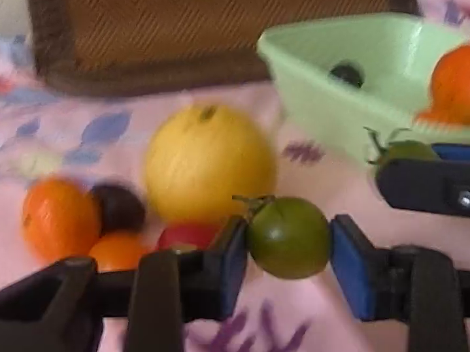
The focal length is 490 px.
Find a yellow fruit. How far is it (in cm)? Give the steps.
Pixel: (210, 155)
Opposite edges: (145, 163), (276, 163)
Size in the image = 276 - 145 = 131 px
Real size ≈ 6.0 cm
Depth = focal length * real size / size in the image = 490 * 6.0 / 131 = 22.4 cm
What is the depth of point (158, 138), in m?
0.21
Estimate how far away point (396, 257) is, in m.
0.11
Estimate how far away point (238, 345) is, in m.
0.17
